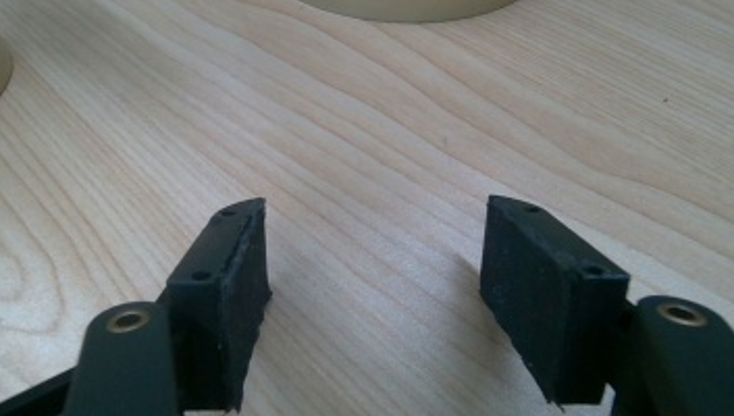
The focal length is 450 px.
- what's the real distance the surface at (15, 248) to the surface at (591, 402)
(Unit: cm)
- around 12.9 centimetres
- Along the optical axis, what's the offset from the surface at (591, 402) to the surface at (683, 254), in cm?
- around 4.6 centimetres
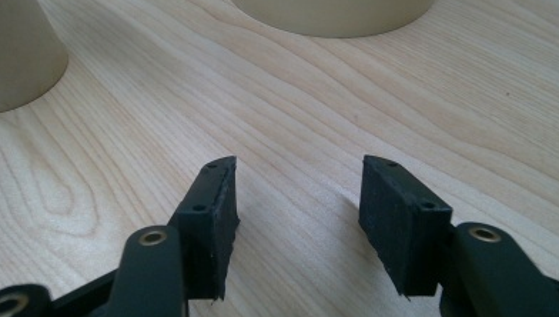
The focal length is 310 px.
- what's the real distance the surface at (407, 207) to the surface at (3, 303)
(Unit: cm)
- around 7.6 centimetres
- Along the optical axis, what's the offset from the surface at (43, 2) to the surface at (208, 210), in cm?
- around -11.0 centimetres
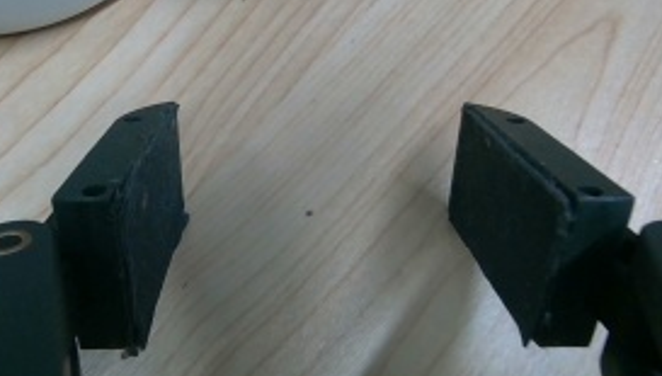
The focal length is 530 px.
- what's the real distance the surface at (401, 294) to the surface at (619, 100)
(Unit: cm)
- around 7.1 centimetres
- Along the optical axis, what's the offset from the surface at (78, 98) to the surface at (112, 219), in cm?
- around -4.9 centimetres
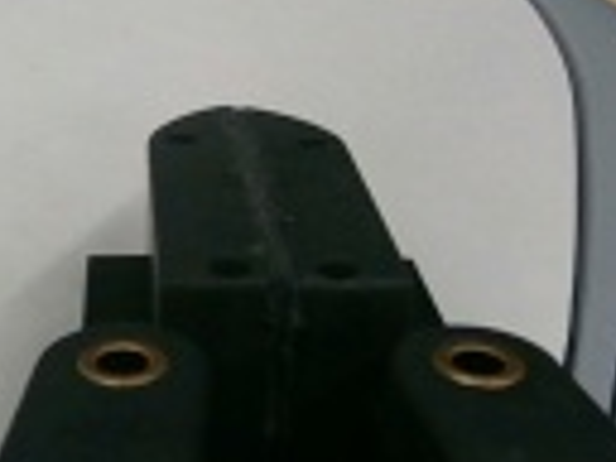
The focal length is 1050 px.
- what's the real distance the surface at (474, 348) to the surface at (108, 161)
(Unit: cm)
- around 5.2 centimetres
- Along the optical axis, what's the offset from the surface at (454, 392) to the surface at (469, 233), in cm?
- around 4.9 centimetres
